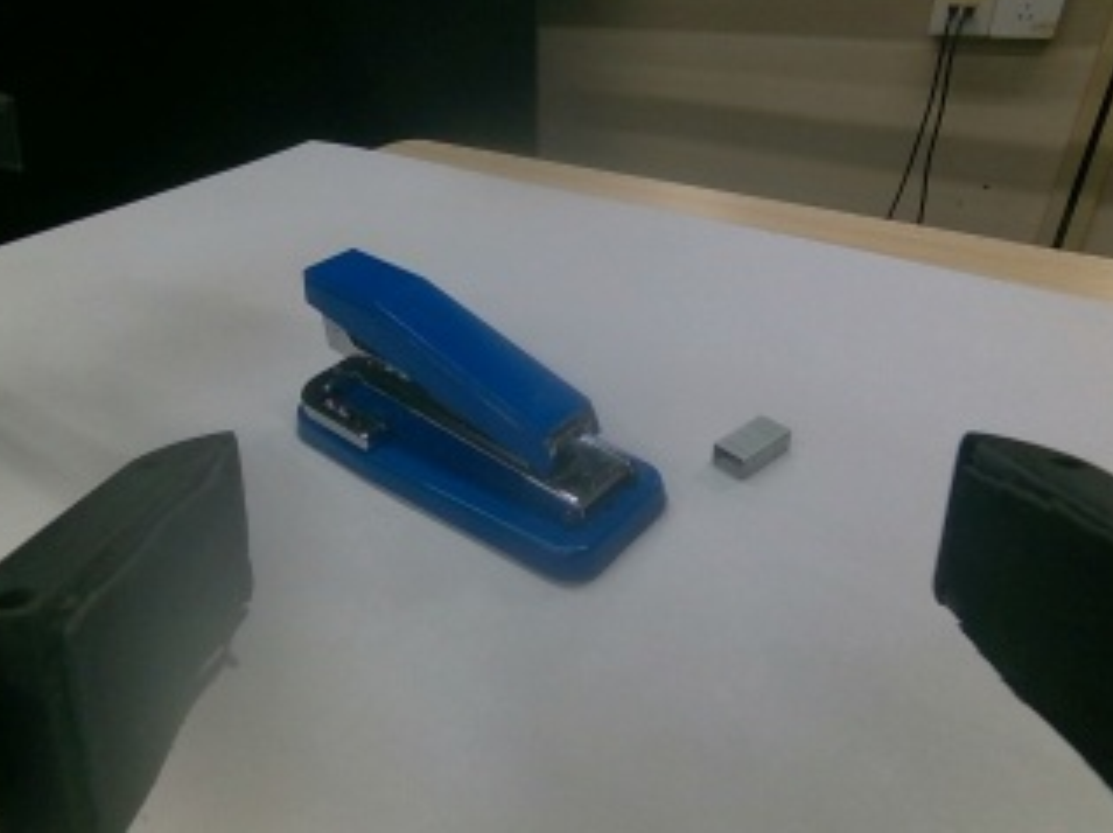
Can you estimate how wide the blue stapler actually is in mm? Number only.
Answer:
57
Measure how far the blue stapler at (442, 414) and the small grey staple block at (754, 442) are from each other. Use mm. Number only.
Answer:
99
